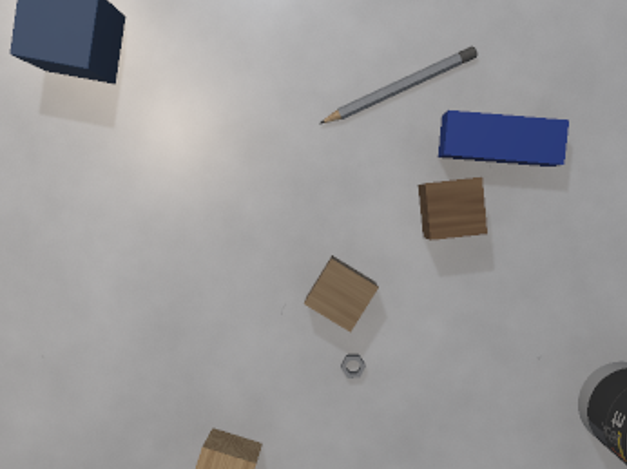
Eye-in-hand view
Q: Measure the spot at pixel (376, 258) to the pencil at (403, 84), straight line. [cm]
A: Straight line: 10.1 cm.
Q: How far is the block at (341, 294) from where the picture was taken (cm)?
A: I'd estimate 36.1 cm.
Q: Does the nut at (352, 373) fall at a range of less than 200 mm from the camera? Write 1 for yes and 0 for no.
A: 0
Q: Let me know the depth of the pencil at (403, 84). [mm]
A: 375 mm.
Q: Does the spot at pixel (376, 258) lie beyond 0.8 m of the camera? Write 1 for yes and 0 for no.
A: 0
